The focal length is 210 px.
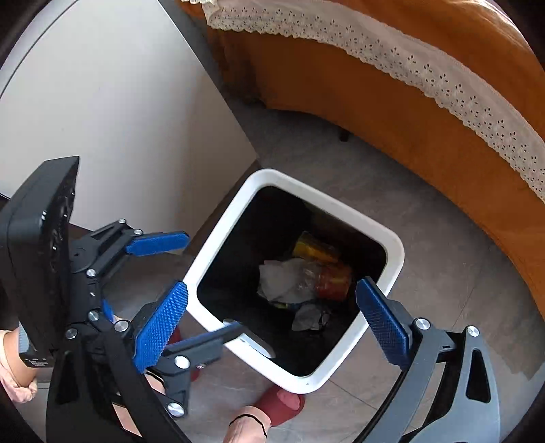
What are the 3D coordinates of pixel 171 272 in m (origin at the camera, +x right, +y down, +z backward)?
(-0.307, 0.148, -0.575)

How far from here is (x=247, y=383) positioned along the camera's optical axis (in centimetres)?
43.9

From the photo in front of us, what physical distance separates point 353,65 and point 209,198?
1.309 feet

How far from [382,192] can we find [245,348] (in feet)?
1.570

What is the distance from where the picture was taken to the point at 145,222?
34.6 centimetres

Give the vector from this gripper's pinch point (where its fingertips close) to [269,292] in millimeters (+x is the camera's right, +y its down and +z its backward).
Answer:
(-6, 99, -269)

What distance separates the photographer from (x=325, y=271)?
0.392 meters

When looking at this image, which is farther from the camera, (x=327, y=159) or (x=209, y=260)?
(x=327, y=159)

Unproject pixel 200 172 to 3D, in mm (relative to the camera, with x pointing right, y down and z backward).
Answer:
(-143, -104, -395)

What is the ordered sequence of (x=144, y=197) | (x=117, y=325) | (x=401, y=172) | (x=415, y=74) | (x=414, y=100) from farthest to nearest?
(x=401, y=172), (x=144, y=197), (x=414, y=100), (x=415, y=74), (x=117, y=325)

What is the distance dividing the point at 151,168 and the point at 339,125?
0.395 meters

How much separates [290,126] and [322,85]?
0.986 ft

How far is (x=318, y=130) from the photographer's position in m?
0.586

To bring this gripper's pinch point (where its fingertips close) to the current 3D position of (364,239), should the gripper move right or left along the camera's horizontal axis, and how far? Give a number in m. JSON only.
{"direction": "right", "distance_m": 0.103}

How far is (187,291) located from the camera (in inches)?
4.17

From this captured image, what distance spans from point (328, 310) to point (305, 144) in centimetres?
45.7

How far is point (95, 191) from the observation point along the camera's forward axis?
0.228 meters

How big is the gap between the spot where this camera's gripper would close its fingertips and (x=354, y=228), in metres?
0.121

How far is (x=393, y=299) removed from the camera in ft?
1.355

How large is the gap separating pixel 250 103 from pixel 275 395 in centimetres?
92.9

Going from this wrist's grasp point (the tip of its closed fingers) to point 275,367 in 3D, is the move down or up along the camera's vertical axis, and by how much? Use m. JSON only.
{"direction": "down", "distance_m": 0.117}

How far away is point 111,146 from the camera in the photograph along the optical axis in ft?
0.701

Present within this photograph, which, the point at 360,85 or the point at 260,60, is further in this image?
the point at 260,60

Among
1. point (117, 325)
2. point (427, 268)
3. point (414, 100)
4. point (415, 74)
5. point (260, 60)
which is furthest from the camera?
point (427, 268)

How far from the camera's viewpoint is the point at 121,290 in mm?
561

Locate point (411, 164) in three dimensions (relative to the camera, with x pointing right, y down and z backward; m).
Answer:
(0.285, -0.121, -0.345)

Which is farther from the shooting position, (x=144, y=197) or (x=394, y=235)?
(x=144, y=197)
